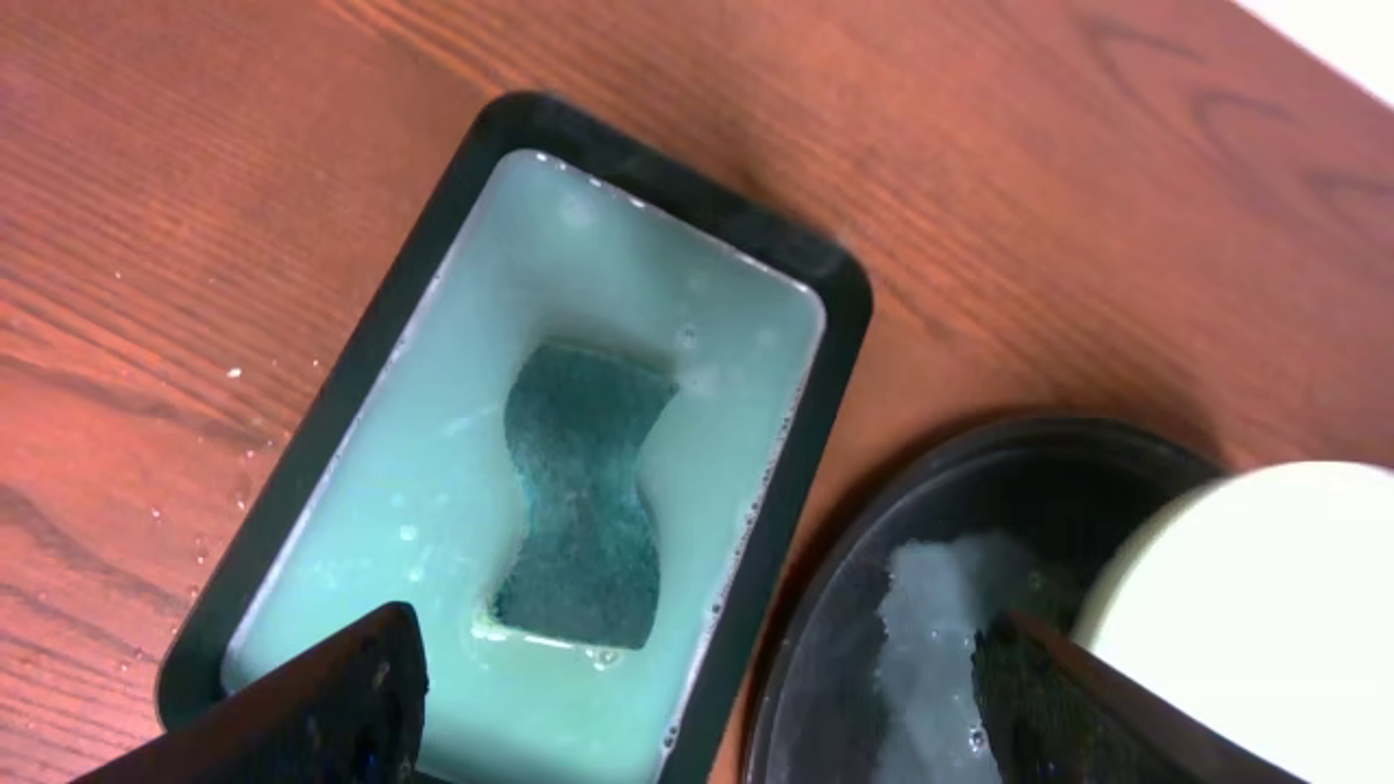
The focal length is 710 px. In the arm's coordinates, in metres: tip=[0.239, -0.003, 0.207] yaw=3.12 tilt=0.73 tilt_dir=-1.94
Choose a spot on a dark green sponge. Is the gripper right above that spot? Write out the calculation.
Dark green sponge: at (589, 399)
Spot straight below the gripper: (557, 581)
Gap right in the image ≈ 0.009 m
Gap up in the image ≈ 0.071 m
Image right, in the arm's axes = (cos(yaw), sin(yaw)) = (cos(3.12), sin(3.12)) = (-1.000, 0.022)
Image up, in the arm's axes = (-sin(yaw), cos(yaw)) = (-0.022, -1.000)
Move = gap right × image right + gap up × image up = 0.009 × (-1.000, 0.022) + 0.071 × (-0.022, -1.000) = (-0.011, -0.071) m
Target = tip + move = (0.239, -0.003) + (-0.011, -0.071) = (0.228, -0.074) m
Length of the move = √((-0.011)² + (-0.071)²) = 0.072 m
Lined up (within 0.02 m)? 0.072 ≥ 0.02, so no
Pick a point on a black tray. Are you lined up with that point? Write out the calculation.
Black tray: at (526, 120)
Spot straight below the gripper: (557, 581)
Gap right in the image ≈ -0.023 m
Gap up in the image ≈ 0.195 m
Image right, in the arm's axes = (cos(yaw), sin(yaw)) = (cos(3.12), sin(3.12)) = (-1.000, 0.022)
Image up, in the arm's axes = (-sin(yaw), cos(yaw)) = (-0.022, -1.000)
Move = gap right × image right + gap up × image up = -0.023 × (-1.000, 0.022) + 0.195 × (-0.022, -1.000) = (0.019, -0.196) m
Target = tip + move = (0.239, -0.003) + (0.019, -0.196) = (0.258, -0.199) m
Length of the move = √(0.019² + (-0.196)²) = 0.197 m
Lined up (within 0.02 m)? 0.197 ≥ 0.02, so no
